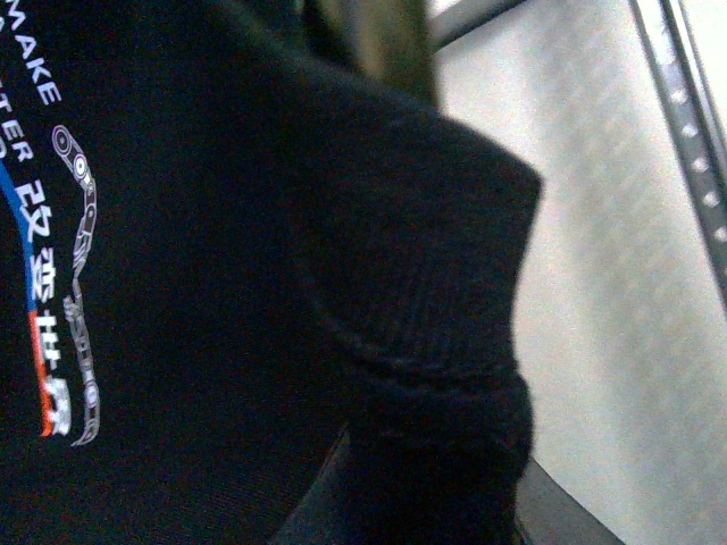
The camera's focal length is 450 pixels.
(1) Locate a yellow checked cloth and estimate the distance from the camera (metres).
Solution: I can't see the yellow checked cloth here.
